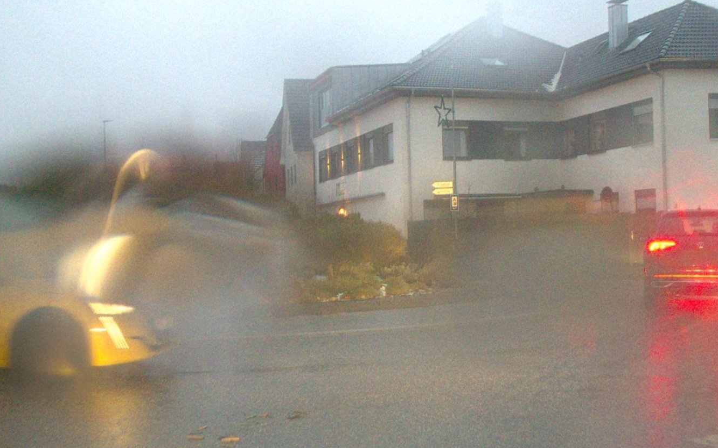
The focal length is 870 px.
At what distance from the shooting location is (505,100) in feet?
131

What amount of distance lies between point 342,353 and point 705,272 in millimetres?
6679

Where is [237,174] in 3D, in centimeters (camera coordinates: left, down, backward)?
(879, -343, -6334)

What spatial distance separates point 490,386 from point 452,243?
1045 inches

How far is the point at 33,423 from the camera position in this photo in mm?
6738

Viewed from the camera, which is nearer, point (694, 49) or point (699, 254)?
point (699, 254)

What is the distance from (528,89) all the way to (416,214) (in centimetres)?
768

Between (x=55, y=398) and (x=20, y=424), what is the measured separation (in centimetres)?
98

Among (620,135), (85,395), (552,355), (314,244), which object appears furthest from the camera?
(620,135)

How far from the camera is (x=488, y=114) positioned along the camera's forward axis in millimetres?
39565

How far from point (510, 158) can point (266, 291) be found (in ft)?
89.1

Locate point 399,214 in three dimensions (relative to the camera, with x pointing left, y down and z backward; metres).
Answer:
(-1.84, -0.41, -38.93)

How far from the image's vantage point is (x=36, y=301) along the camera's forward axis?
8192 mm

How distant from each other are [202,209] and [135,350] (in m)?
10.8

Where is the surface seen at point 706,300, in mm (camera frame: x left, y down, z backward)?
(-5439, 1150, -13467)

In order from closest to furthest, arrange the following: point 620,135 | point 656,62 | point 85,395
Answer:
1. point 85,395
2. point 656,62
3. point 620,135

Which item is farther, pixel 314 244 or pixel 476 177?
pixel 476 177

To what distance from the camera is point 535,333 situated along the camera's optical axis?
11222 millimetres

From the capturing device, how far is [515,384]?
796 centimetres

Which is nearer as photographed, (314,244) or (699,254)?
(699,254)

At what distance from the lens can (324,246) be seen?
1527 centimetres

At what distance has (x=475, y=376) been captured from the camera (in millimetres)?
8390

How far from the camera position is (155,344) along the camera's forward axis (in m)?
9.08
